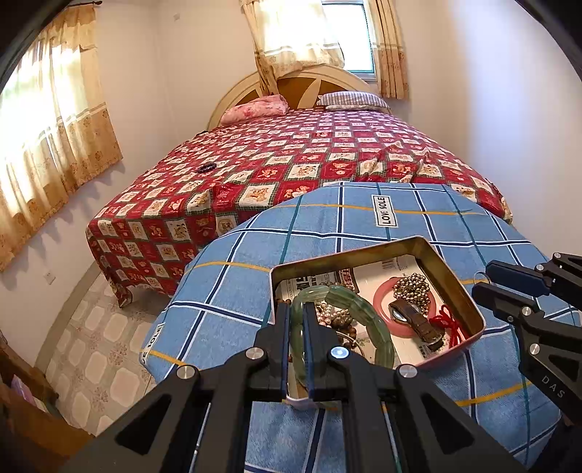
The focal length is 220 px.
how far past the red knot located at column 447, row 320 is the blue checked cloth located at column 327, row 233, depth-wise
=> Looks like 14.8 cm.
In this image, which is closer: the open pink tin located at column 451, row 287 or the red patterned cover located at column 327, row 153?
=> The open pink tin is closest.
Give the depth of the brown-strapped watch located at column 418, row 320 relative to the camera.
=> 19.0 cm or so.
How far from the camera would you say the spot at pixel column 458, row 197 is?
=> It's roughly 35.5 cm from the lens.
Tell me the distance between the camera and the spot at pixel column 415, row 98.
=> Its depth is about 161.6 cm.
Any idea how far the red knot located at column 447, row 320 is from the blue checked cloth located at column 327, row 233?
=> Looks like 21.2 cm.
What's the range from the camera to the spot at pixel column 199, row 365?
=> About 19.5 cm.
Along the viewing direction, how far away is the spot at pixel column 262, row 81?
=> Approximately 172.5 cm.
